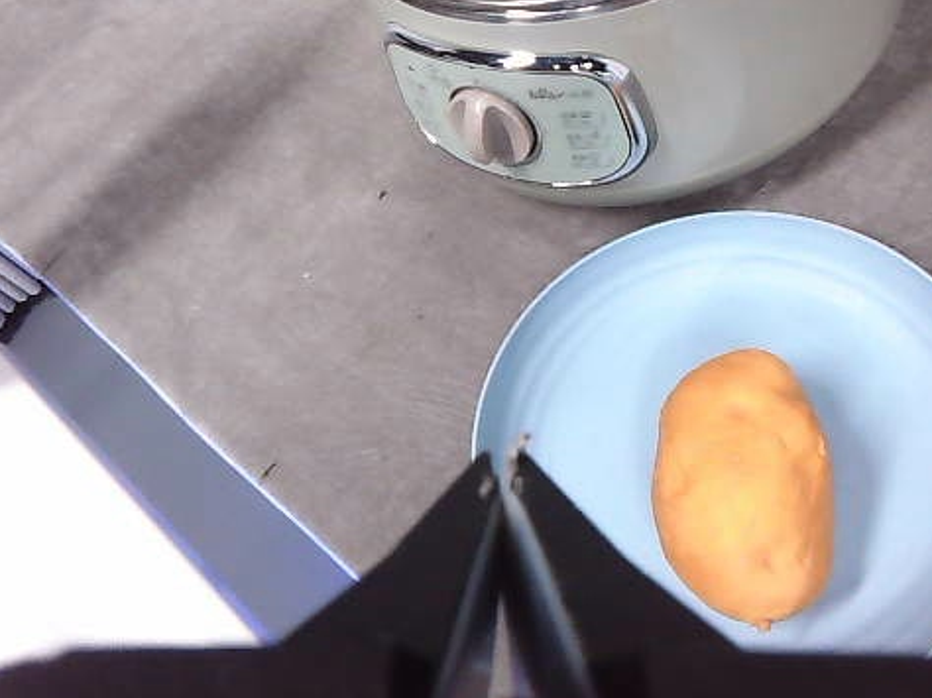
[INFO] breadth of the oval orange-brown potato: 5.8 centimeters
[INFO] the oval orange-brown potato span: 9.1 centimeters
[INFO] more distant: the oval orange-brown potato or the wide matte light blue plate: the wide matte light blue plate
